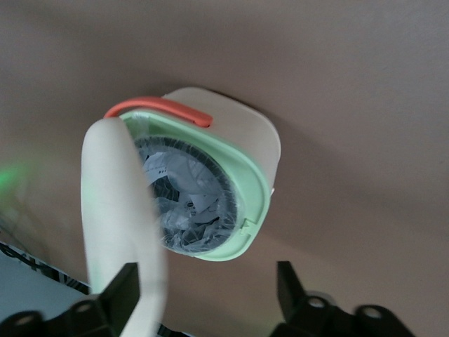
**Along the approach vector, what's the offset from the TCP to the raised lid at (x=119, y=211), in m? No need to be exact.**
Around 0.06 metres to go.

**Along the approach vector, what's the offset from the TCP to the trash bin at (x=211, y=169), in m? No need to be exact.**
Around 0.11 metres to go.

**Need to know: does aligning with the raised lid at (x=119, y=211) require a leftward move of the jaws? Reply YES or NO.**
YES

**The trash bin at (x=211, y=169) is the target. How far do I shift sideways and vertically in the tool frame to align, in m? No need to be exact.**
It's 0.01 metres left and 0.04 metres up in the gripper's frame.

